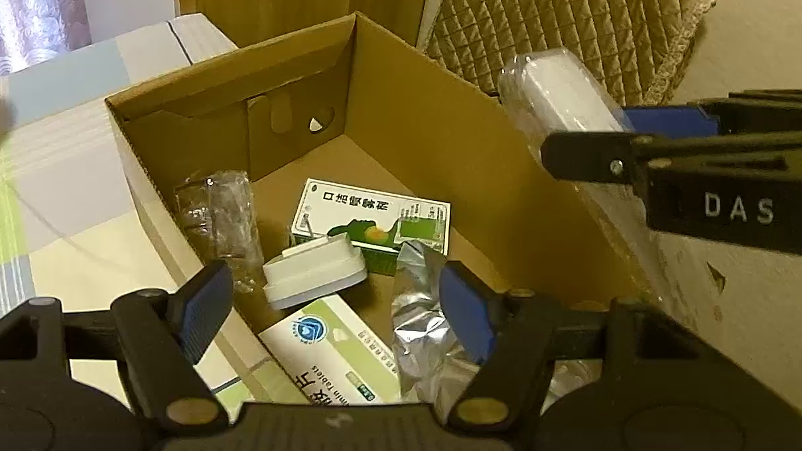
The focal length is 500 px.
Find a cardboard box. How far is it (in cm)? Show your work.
Location: (376, 219)
Edge pixels: (294, 216), (448, 244)
Size in pixels = sqrt((448 - 294)^2 + (244 - 216)^2) = 157 px
Actual size ≈ 11.1 cm
Distance from the camera = focal length * actual size / size in pixels = 500 * 11.1 / 157 = 35.4 cm
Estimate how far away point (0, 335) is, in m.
0.07
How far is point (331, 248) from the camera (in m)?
0.31
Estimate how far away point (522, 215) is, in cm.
33.8
